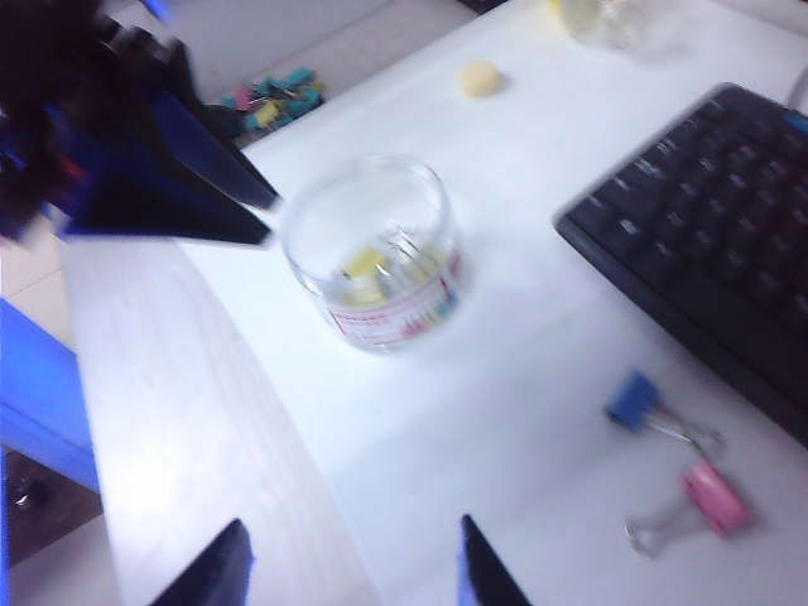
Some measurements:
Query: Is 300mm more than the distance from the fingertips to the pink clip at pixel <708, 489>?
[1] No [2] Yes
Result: [2]
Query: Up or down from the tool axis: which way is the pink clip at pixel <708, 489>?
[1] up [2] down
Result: [2]
